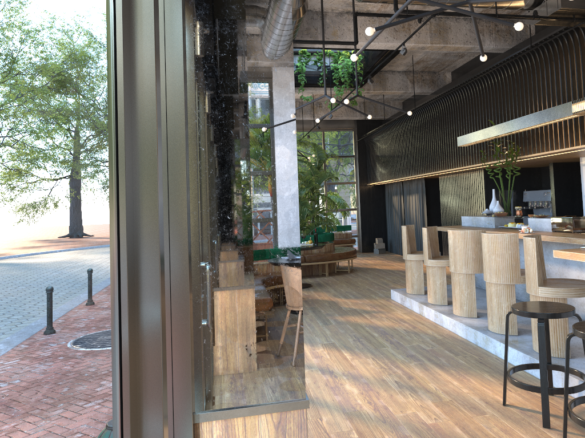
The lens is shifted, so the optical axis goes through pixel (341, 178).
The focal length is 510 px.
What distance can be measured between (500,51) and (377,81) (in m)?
3.34

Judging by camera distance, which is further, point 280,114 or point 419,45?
point 419,45

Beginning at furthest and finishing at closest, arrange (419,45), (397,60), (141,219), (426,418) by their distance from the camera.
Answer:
(397,60)
(419,45)
(426,418)
(141,219)

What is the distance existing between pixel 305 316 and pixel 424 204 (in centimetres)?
623

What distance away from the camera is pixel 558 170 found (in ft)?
28.3

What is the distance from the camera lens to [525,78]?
23.9 ft

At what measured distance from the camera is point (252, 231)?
178 centimetres

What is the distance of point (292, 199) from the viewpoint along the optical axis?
5.97 feet

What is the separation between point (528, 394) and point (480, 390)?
1.12ft

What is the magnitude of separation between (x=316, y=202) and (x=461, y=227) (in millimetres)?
4678

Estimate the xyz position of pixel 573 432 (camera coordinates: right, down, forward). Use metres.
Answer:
(1.43, 1.56, 3.11)

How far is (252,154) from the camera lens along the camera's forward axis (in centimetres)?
180

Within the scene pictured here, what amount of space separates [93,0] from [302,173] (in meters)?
10.2

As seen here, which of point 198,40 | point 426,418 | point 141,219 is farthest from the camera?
point 426,418

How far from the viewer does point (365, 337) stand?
5523 mm

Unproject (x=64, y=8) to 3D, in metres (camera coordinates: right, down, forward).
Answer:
(-0.33, -0.21, 0.61)

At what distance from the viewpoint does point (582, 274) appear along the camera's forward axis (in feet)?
17.4

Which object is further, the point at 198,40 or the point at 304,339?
the point at 304,339

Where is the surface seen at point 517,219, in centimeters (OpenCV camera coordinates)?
(226, 52, 647)

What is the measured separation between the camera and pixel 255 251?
1780mm

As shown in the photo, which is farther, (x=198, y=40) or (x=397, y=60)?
(x=397, y=60)

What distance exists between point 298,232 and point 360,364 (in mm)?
3201

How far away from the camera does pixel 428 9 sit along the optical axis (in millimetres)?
7916
